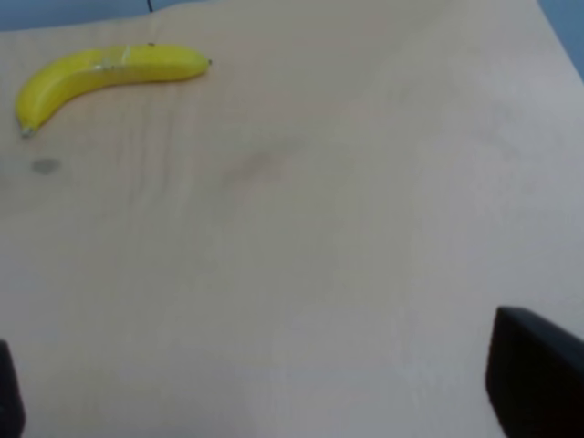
depth check: pixel x=386, y=236 beyond pixel x=496, y=25? -> No.
Which is further off, pixel x=41, y=257 or pixel x=488, y=97? -> Pixel x=488, y=97.
What's the z-distance of pixel x=16, y=366 from the camera? -> 393 millimetres.
Depth reading at pixel x=396, y=34? -> 590 millimetres.
